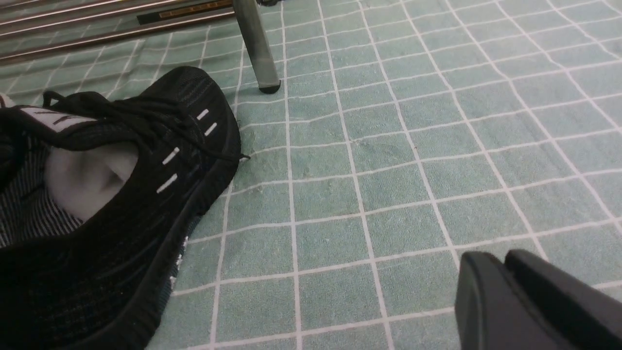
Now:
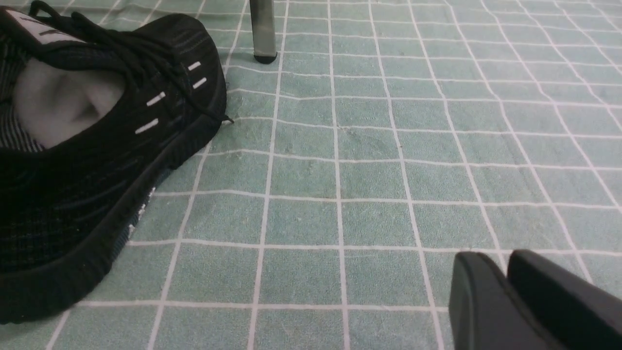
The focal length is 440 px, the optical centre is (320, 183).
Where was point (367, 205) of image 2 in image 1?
[391, 213]
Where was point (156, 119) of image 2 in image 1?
[175, 175]
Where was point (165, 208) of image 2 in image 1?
[201, 253]
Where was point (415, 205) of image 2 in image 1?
[439, 204]
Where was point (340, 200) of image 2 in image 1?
[364, 213]
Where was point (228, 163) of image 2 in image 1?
[251, 198]
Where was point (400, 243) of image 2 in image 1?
[430, 245]
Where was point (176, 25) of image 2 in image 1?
[180, 79]
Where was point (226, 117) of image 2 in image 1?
[242, 155]
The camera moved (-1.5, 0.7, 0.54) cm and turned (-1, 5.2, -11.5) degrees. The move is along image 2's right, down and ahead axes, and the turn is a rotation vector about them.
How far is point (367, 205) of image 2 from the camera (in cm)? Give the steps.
Same point in image 1: (391, 213)
Lens distortion: small
With the camera's turn undone = (391, 213) rotated by (1, -5.2, 11.5) degrees = (344, 215)
Parallax in x = 344 - 367 = -23 px
Pixels from centre = 344 - 320 = 24 px
Depth = (focal length · move right - pixels from centre · move ahead) / parallax = (440 · (-1.5) - 24 · 0.54) / (-23) = (-660 - 12.96) / (-23) = -672.96 / (-23) = 29.3 cm
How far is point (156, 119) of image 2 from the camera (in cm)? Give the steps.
Same point in image 1: (175, 175)
Lens distortion: small
With the camera's turn undone = (175, 175) rotated by (1, -5.2, 11.5) degrees = (135, 133)
Parallax in x = 135 - 156 = -21 px
Pixels from centre = 135 - 320 = -185 px
Depth = (focal length · move right - pixels from centre · move ahead) / parallax = (440 · (-1.5) - (-185) · 0.54) / (-21) = (-660 - (-99.9)) / (-21) = -560.1 / (-21) = 26.7 cm
